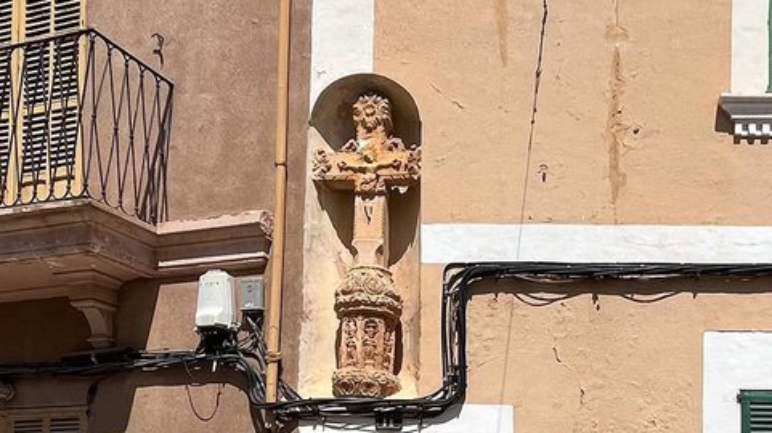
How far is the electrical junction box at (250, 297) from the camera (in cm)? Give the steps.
Opposite edges: (250, 275), (250, 314)
True size ~ 25.4 cm
Apparent size = 314 - 275 = 39 px
Focal length ~ 1320 px
Distance from the camera = focal length * true size / apparent size = 1320 * 25.4 / 39 = 859.7 cm
